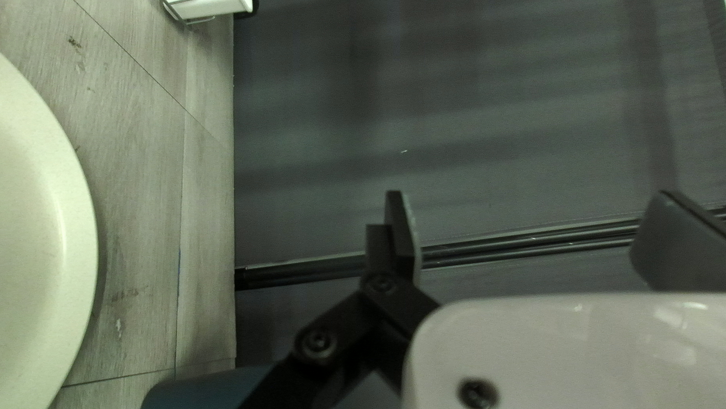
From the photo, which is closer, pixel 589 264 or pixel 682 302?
pixel 682 302

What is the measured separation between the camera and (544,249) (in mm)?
651

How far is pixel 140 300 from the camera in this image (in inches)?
15.20

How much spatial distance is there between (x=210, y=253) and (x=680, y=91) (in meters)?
0.790

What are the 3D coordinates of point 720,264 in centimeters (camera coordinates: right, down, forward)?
(10.3, 1.8, 11.6)

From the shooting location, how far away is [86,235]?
0.984 feet

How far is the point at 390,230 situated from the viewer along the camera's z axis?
5.13 inches

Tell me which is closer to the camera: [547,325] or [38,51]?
[547,325]

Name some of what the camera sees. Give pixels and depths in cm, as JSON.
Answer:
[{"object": "cup", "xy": [201, 387], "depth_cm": 36.9}, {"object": "plate", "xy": [34, 227], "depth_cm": 27.7}]

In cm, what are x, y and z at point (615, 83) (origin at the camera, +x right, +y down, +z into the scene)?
(43.9, -20.3, 69.6)

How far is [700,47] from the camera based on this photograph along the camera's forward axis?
694 millimetres

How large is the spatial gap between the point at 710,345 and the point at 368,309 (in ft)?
0.225

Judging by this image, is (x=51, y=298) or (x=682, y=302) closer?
(x=682, y=302)

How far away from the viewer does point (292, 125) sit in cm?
73.8

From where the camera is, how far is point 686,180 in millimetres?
654

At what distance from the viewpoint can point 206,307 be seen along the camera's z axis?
20.15 inches

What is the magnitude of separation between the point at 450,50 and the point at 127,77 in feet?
1.762

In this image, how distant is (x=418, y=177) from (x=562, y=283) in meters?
0.281
